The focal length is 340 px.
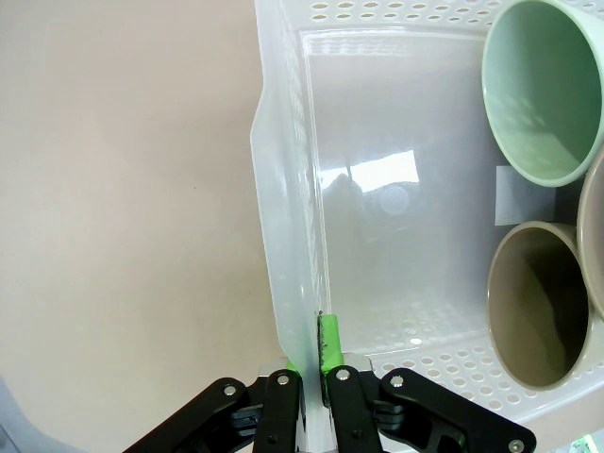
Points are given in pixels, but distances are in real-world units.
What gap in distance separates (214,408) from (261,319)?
142 millimetres

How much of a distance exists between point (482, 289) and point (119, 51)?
301mm

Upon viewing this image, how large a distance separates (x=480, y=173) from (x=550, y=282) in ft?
0.280

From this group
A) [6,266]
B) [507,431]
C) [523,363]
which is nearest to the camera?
[507,431]

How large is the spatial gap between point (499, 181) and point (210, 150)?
0.598 feet

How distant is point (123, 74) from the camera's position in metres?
0.195

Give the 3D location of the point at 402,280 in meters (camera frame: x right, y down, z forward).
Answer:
(0.065, 0.032, 0.213)

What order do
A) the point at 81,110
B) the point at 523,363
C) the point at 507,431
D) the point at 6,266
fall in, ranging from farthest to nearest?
the point at 6,266 → the point at 81,110 → the point at 523,363 → the point at 507,431

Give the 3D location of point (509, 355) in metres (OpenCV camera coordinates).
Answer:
(0.123, 0.074, 0.168)

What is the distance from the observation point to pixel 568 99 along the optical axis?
0.149 m

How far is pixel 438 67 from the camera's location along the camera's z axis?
0.558ft

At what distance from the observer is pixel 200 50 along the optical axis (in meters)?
0.186

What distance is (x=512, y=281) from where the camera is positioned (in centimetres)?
18.2

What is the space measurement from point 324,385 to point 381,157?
0.437 feet

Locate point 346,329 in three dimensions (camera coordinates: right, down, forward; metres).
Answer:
(0.031, 0.067, 0.224)

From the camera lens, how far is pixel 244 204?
0.209m

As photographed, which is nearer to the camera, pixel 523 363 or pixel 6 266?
pixel 523 363

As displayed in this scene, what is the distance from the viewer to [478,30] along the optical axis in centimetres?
16.2

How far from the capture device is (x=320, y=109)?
7.48 inches

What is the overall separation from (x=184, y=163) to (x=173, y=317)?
0.114 m

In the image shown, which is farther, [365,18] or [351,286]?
[351,286]

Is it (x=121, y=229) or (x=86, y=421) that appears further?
(x=86, y=421)

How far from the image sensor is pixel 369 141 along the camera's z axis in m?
0.190
